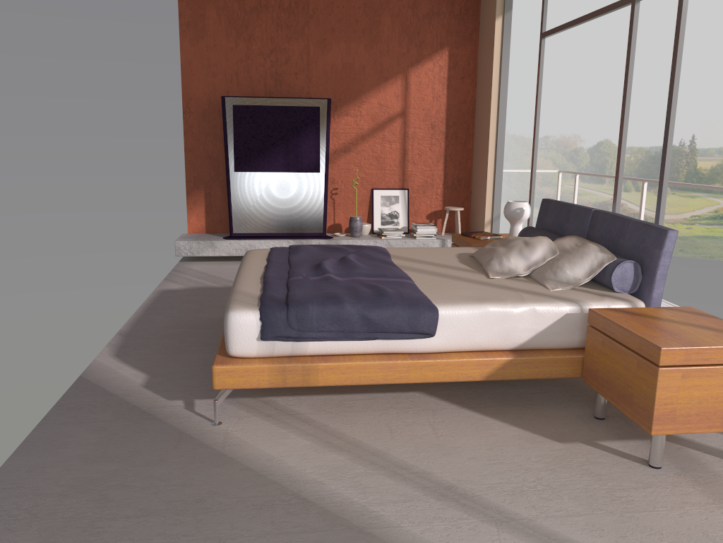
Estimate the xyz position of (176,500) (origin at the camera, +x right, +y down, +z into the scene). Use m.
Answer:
(-0.72, 0.89, 2.43)

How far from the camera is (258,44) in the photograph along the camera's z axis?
7.20 m

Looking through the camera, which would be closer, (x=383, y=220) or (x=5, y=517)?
(x=5, y=517)

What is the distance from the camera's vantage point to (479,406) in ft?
11.0

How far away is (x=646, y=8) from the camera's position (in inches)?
825

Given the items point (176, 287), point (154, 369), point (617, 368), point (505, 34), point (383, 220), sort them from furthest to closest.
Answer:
point (383, 220) → point (505, 34) → point (176, 287) → point (154, 369) → point (617, 368)

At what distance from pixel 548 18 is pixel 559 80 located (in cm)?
226

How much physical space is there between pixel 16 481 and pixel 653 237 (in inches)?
130

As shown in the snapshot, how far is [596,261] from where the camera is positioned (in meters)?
3.59

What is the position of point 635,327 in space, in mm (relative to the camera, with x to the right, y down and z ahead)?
(1246, 252, 2852)

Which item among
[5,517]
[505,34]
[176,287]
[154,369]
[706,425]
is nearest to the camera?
[5,517]

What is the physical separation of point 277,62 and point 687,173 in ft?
60.1

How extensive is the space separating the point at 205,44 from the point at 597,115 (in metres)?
18.5

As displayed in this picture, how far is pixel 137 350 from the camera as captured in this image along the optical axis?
416cm

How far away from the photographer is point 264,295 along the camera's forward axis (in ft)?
10.6

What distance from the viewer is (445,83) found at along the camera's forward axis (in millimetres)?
7544

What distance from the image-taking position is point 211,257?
7527 mm

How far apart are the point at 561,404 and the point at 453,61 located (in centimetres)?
524

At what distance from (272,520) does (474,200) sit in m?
5.99

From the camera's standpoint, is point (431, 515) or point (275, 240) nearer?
point (431, 515)

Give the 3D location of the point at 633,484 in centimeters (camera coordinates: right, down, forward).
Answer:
(113, 88, 259)

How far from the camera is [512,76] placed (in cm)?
2372

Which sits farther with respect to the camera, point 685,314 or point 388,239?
point 388,239
